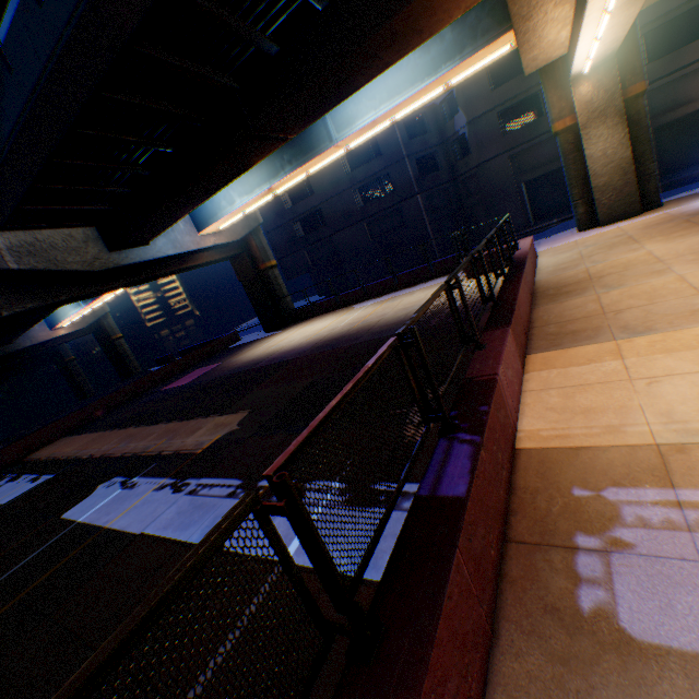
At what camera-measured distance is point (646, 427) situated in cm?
417

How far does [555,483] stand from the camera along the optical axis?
12.9 ft

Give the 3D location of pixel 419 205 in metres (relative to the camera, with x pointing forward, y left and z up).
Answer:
(29.58, -5.96, 12.15)

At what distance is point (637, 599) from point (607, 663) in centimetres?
56

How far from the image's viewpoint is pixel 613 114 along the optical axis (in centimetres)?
1410

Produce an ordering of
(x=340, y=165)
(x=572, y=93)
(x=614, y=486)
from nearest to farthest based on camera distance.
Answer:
(x=614, y=486), (x=572, y=93), (x=340, y=165)

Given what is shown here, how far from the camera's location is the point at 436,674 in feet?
6.65

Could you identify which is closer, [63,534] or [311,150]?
[63,534]

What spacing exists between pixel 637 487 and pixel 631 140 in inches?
678

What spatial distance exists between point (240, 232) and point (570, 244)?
762 inches

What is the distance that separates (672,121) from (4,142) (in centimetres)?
3586

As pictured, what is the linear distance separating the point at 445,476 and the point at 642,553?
169cm

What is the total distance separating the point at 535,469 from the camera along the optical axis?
4242 millimetres

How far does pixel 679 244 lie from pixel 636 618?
439 inches

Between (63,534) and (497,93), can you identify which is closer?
(63,534)

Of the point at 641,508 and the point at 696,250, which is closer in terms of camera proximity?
the point at 641,508

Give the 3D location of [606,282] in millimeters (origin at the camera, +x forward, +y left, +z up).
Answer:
(9148, -6733, 1758)

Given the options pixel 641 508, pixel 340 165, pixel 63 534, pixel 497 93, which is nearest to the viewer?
pixel 641 508

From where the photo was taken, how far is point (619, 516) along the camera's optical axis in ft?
10.9

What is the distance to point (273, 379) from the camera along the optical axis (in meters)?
13.3

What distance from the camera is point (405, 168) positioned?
1138 inches

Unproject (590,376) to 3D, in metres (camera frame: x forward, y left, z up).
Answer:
(5.57, -3.84, -0.43)

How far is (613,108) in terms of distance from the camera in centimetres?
1404
